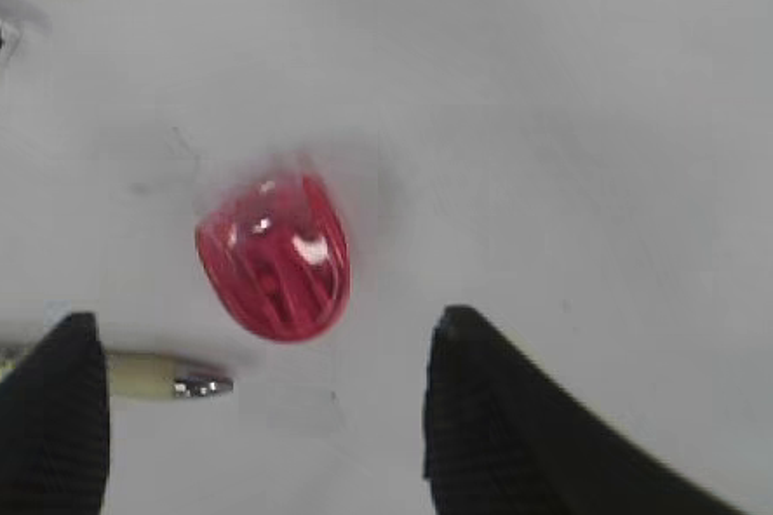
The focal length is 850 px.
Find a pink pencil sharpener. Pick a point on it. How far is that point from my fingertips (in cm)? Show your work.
Where the fingertips would meet: pixel (260, 334), depth ≈ 12.1 cm
Pink pencil sharpener: pixel (274, 254), depth ≈ 22.5 cm
Ahead = object depth - fingertip depth = 22.5 - 12.1 = 10.4 cm
Right of the fingertips ≈ 0.2 cm
Down from the fingertips ≈ 0.1 cm
Straight-line distance = √(ahead² + right² + down²) = √(10.4² + 0.2² + 0.1²) = 10.4 cm
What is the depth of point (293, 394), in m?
0.252
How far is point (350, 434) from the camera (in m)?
0.255
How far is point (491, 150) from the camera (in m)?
0.230
